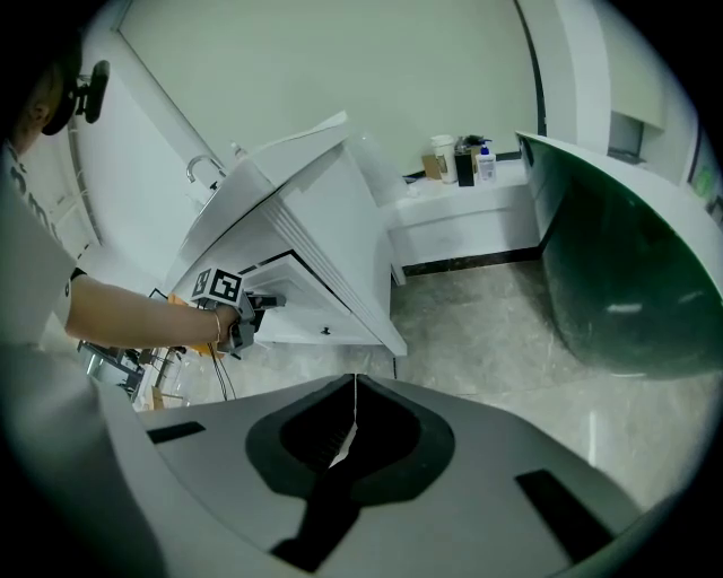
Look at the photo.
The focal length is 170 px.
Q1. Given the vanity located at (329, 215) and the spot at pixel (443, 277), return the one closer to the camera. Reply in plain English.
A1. Between the vanity located at (329, 215) and the spot at pixel (443, 277), the lens is nearest to the vanity located at (329, 215).

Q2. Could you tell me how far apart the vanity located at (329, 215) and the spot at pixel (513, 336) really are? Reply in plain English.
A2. The estimated distance from the spot at pixel (513, 336) to the vanity located at (329, 215) is 799 mm.

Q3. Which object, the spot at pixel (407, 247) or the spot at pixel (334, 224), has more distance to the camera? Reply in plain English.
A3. Between the spot at pixel (407, 247) and the spot at pixel (334, 224), the more distant from the lens is the spot at pixel (407, 247).

